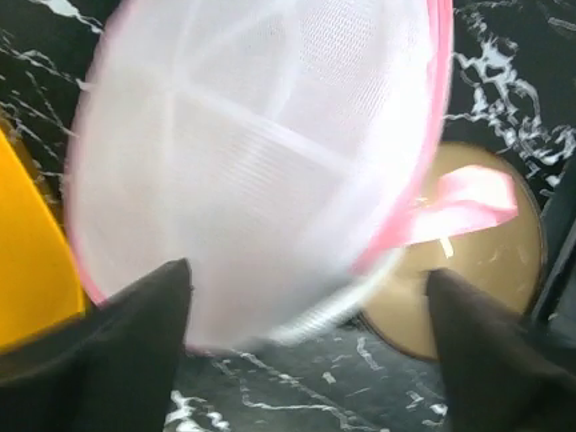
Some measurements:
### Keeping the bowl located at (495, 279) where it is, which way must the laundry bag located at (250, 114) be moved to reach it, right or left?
right

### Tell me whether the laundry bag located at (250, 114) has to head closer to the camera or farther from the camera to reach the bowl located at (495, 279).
farther

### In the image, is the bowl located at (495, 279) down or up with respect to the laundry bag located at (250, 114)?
down

